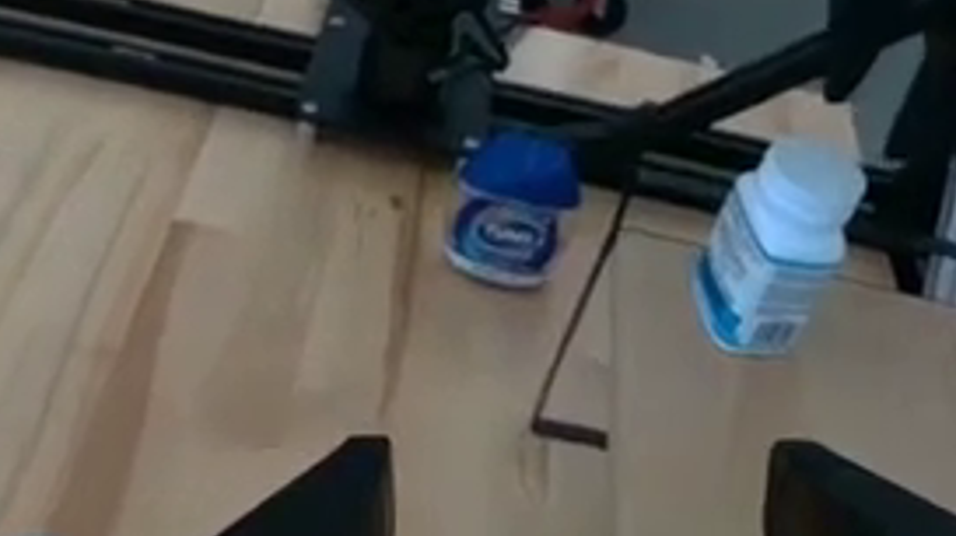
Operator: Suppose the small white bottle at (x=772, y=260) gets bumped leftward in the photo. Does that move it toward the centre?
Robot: yes
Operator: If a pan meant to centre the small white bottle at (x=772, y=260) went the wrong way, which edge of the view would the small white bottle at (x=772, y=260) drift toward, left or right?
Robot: right
